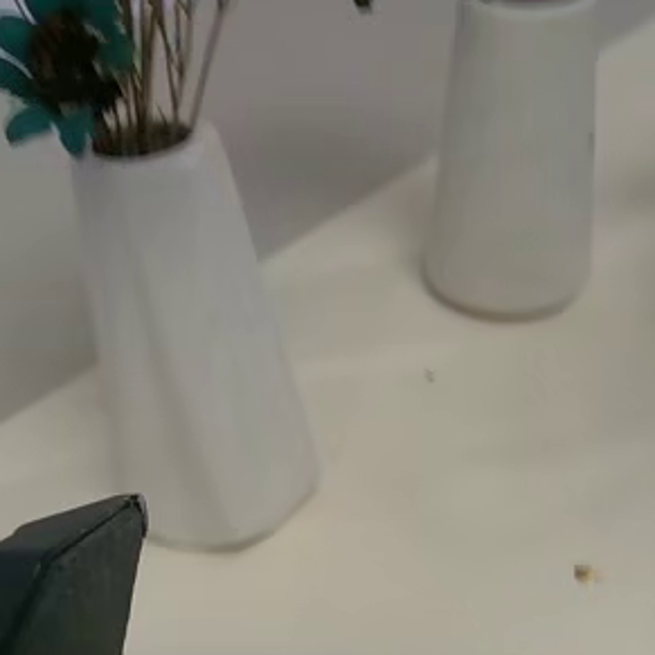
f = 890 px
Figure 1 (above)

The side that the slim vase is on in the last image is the left.
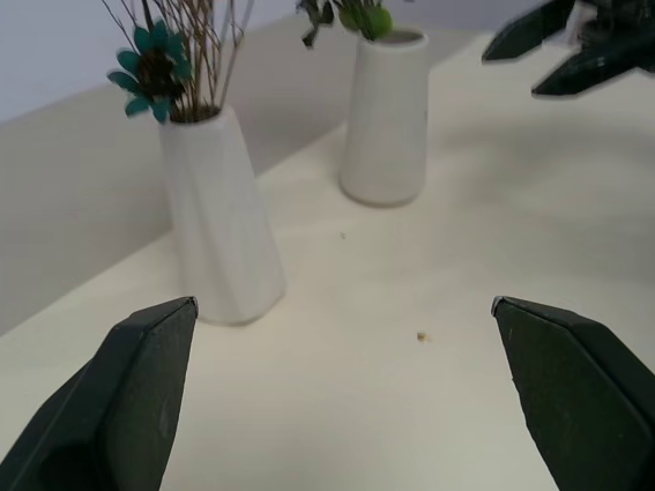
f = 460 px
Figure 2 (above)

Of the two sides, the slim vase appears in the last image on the left.
